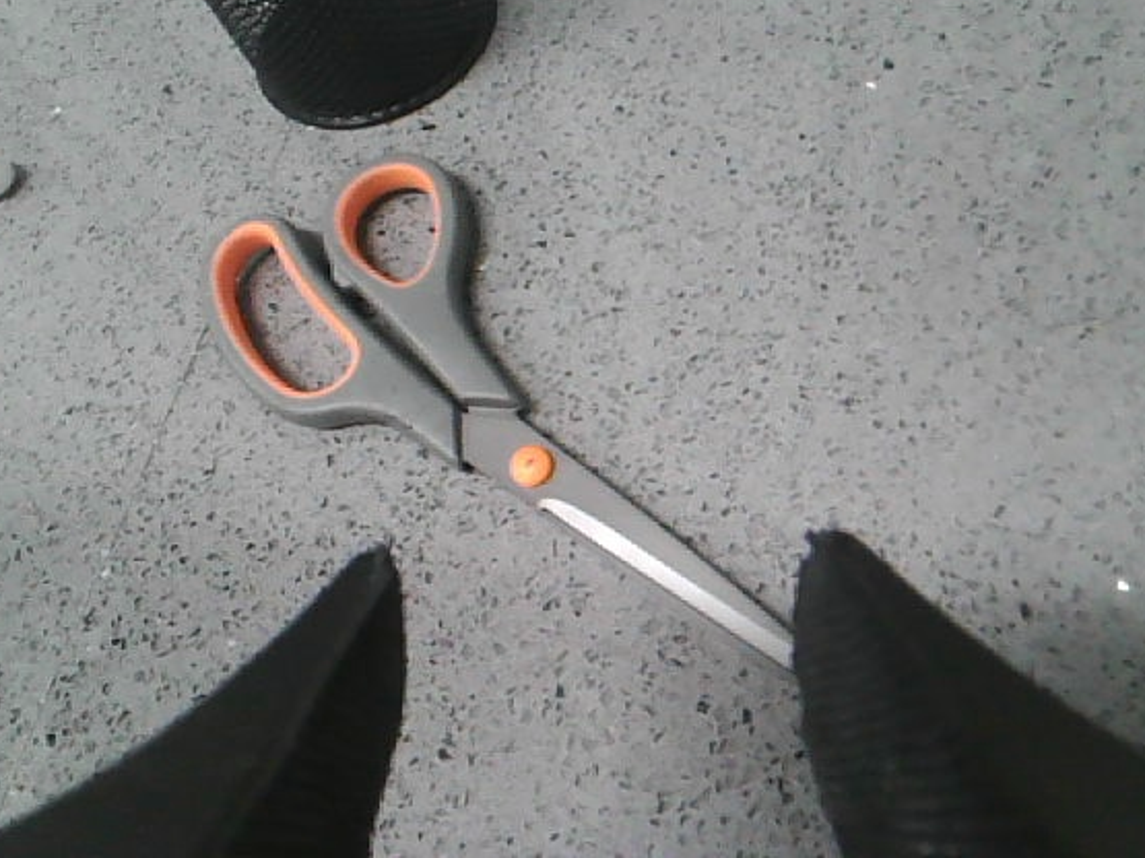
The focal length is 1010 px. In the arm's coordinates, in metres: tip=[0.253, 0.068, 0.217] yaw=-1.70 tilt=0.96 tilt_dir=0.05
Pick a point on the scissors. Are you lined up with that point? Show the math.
Scissors: pixel (421, 374)
Spot straight below the gripper: (745, 776)
Offset right in the picture: about -0.070 m
Offset up in the picture: about 0.097 m
Picture right, in the arm's axes = (cos(yaw), sin(yaw)) = (cos(-1.70), sin(-1.70)) = (-0.129, -0.992)
Picture up, in the arm's axes = (-sin(yaw), cos(yaw)) = (0.992, -0.129)
Move = offset right * picture right + offset up * picture up = -0.070 * (-0.129, -0.992) + 0.097 * (0.992, -0.129) = (0.105, 0.057) m
Goal = tip + move = (0.253, 0.068) + (0.105, 0.057) = (0.358, 0.125) m
Length of the move = sqrt(0.105^2 + 0.057^2) = 0.119 m
Lined up (within 0.02 m)? 0.119 >= 0.02, so no
